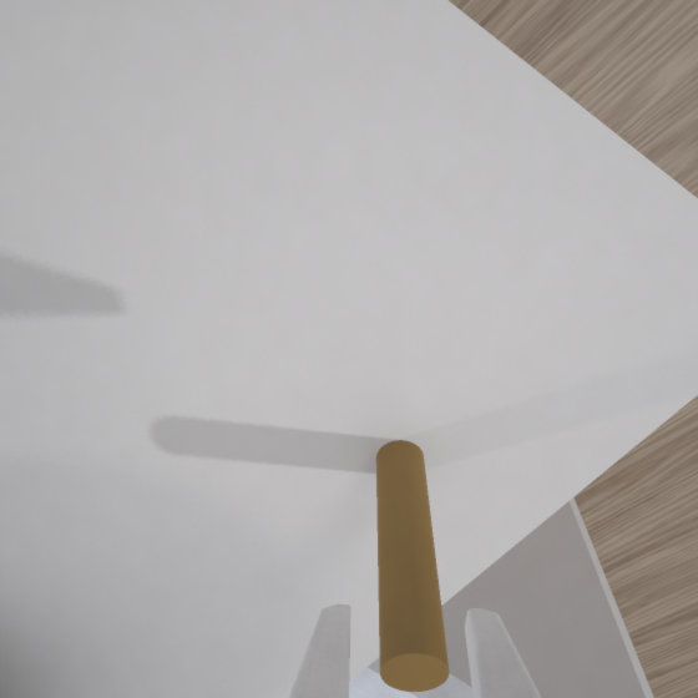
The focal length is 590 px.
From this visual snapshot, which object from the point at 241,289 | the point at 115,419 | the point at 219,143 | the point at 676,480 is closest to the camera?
the point at 219,143

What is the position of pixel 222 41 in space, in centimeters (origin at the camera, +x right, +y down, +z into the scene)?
(-3.2, -7.8, 14.9)

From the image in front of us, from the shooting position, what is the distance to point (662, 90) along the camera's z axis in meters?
0.714

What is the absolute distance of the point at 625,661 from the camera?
54.2 centimetres

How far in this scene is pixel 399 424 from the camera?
0.700 feet

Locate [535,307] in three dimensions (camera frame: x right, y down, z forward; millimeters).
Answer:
(59, -13, 187)

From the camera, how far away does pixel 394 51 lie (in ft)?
0.490

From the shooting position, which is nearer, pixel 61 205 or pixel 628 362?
pixel 61 205

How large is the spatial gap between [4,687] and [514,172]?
14.19 inches

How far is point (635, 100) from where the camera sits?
0.721 meters

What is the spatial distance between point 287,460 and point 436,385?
6.5 cm

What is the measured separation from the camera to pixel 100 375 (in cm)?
20.5

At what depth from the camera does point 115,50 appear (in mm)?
151

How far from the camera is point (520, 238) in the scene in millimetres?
175

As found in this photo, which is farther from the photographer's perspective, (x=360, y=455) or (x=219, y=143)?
(x=360, y=455)

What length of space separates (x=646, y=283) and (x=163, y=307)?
152 millimetres

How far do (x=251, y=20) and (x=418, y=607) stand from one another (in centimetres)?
15.8

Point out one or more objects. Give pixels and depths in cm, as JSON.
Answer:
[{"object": "cylinder", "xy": [408, 573], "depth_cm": 16.8}]
